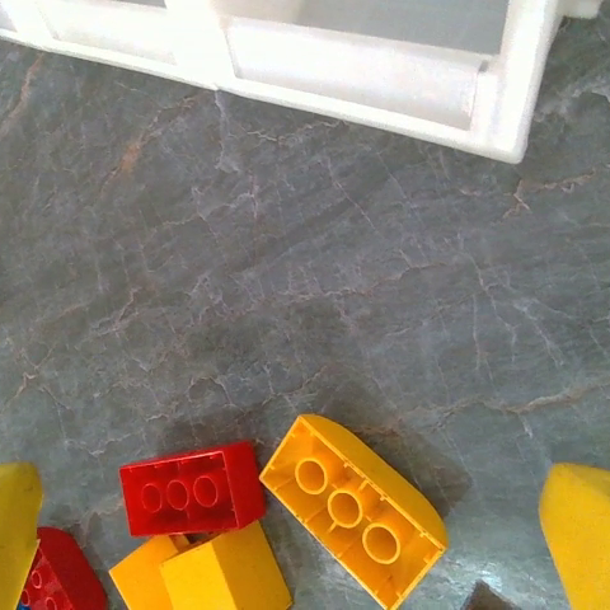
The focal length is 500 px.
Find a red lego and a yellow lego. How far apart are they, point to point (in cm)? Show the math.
Red lego: pixel (197, 492), depth ≈ 20.6 cm
Yellow lego: pixel (371, 520), depth ≈ 16.8 cm
Gap in the image plane ≈ 6.6 cm
Depth gap = 20.6 - 16.8 = 3.8 cm
Straight-line distance = √(gap in the image plane² + depth gap²) = √(6.6² + 3.8²) = 7.6 cm
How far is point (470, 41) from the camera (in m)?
0.173
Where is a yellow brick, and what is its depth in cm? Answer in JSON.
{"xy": [230, 572], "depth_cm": 18.9}
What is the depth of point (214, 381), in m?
0.229
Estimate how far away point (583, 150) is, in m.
0.156
